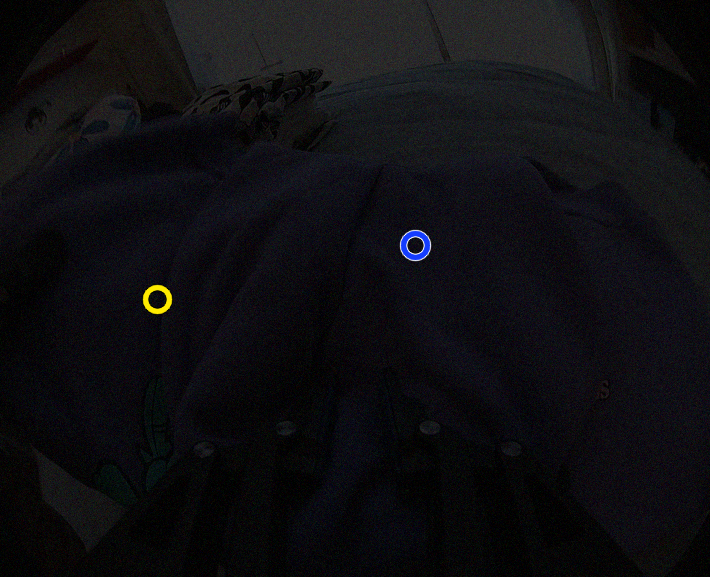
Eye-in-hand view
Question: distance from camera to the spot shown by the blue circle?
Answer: 12.9 centimetres

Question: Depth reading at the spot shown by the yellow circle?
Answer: 11.0 centimetres

